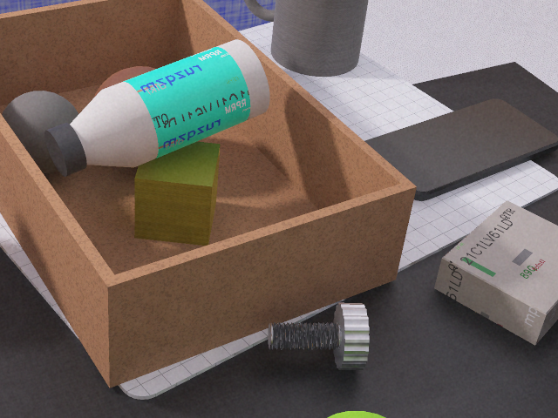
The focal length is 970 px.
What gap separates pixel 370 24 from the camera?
2320mm

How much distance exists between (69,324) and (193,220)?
0.342ft

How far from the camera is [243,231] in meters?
0.65

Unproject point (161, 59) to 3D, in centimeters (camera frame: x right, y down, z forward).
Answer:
(-9.6, -12.3, 79.5)

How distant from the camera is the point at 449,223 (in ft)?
2.23

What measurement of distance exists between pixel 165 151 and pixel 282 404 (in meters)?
0.17

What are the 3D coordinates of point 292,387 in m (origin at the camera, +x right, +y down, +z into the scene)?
(0.008, 0.101, 0.549)

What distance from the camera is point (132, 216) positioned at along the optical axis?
0.65 meters

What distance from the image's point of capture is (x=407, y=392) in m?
0.55

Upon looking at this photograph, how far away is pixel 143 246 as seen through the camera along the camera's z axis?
625 mm

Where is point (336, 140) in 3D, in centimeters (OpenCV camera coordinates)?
(3.7, -4.5, 63.0)

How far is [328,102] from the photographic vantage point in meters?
0.79

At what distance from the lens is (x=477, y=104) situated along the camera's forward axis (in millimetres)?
797

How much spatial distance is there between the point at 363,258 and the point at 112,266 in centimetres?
15.6

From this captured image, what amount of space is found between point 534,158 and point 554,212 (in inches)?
2.69

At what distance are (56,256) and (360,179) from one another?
0.20 m

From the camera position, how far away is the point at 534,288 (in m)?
0.59

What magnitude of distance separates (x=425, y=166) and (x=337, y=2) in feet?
0.54
